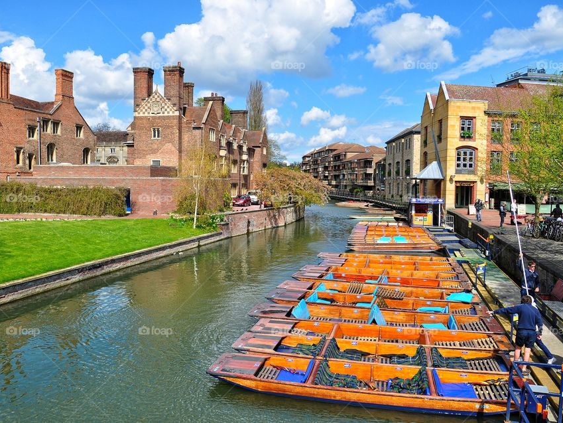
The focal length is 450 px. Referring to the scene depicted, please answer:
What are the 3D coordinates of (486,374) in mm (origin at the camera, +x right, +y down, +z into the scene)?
(4090, 3259, 9129)

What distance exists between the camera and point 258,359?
390 inches

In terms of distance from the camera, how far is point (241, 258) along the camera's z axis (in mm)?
25548

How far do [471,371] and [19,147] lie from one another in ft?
131

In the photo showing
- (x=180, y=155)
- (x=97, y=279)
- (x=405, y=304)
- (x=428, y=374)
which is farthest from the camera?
(x=180, y=155)

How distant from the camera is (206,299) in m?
17.0

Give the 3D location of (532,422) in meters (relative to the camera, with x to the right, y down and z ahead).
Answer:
(4.45, 3.73, 8.13)

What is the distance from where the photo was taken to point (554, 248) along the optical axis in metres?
19.9

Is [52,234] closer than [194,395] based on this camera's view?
No

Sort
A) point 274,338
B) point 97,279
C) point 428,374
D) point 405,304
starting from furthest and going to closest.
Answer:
point 97,279 → point 405,304 → point 274,338 → point 428,374

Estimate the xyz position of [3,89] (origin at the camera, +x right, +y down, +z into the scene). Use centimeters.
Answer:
(-2267, -995, 3672)

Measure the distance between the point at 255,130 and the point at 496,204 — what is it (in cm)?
4091

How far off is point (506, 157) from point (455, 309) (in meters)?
22.6

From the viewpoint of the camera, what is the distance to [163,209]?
34.3 metres

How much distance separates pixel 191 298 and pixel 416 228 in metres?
21.7

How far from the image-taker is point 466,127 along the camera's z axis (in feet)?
138

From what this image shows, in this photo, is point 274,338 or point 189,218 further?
point 189,218

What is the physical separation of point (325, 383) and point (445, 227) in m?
27.7

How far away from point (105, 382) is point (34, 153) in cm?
3578

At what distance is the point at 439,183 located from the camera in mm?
44033

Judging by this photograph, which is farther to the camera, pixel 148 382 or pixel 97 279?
pixel 97 279

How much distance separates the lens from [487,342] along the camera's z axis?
10733 mm

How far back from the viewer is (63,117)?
42.7 metres
